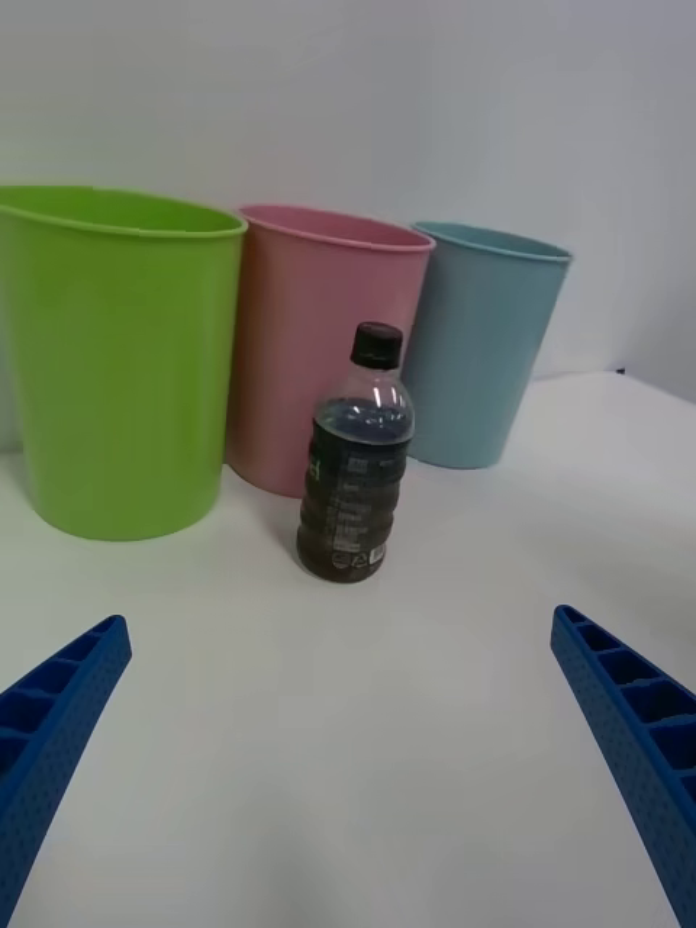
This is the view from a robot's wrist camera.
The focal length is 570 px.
| gripper opening for the bottle | 0.064 metres |
| length of the bottle | 0.185 metres |
| the bottle z-depth | 0.371 metres |
